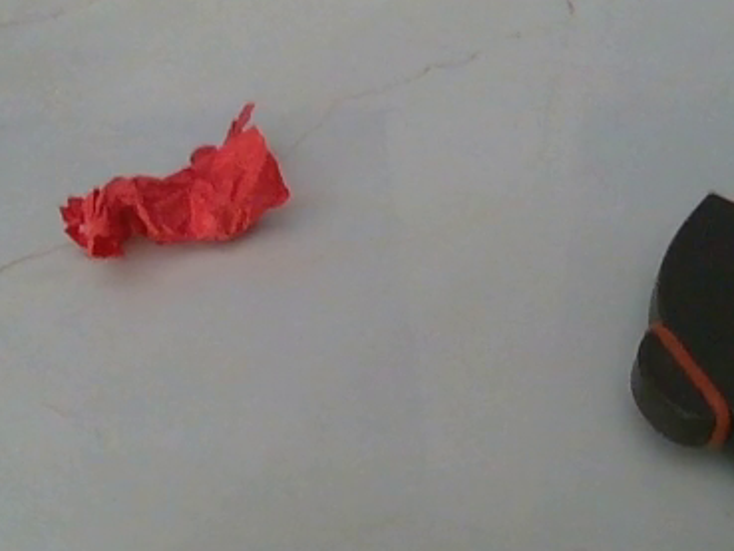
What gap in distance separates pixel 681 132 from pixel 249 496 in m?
0.18

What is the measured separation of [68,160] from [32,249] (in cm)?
4.7

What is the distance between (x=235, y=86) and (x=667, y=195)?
164 millimetres

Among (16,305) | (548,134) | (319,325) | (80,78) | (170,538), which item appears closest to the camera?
(170,538)

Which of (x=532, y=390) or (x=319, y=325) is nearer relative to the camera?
(x=532, y=390)

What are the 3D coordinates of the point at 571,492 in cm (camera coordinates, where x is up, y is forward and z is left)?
(-4.9, 17.5, -4.7)

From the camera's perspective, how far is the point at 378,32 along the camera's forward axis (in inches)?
12.71

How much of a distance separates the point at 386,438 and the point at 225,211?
0.09m

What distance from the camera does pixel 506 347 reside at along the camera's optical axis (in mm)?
206

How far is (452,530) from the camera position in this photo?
17.1cm

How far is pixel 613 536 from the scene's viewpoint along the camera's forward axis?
0.17 m

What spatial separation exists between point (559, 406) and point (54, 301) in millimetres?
153

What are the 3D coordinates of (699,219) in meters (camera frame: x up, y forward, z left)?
(0.014, 0.204, -0.085)

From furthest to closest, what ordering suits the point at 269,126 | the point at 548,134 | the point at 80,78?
the point at 80,78 → the point at 269,126 → the point at 548,134

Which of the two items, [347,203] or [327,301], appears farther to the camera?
[347,203]

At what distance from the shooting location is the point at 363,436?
0.19 m

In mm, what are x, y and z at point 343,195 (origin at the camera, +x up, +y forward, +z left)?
(25, 256, 8)

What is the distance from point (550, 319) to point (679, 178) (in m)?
0.07

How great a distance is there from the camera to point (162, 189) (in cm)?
24.2

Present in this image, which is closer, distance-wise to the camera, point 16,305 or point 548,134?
point 16,305

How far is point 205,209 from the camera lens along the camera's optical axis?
240 mm

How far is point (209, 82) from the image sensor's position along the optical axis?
31.4cm

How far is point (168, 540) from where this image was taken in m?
0.18
